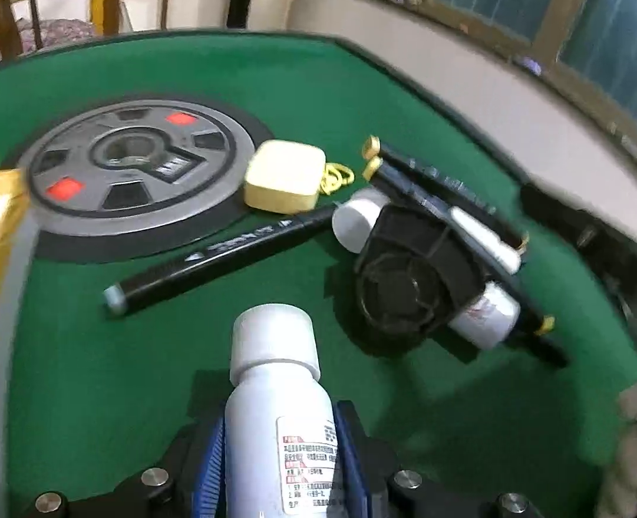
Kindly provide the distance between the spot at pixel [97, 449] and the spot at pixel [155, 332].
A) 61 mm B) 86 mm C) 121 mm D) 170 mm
A
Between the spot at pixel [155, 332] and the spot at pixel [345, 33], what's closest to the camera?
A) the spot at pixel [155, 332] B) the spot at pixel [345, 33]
A
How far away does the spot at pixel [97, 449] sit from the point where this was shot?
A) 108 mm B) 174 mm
A
